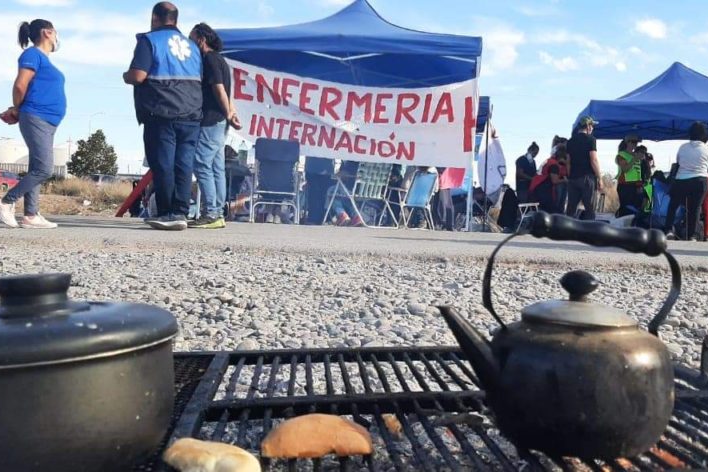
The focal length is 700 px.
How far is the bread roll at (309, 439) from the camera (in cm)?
111.2
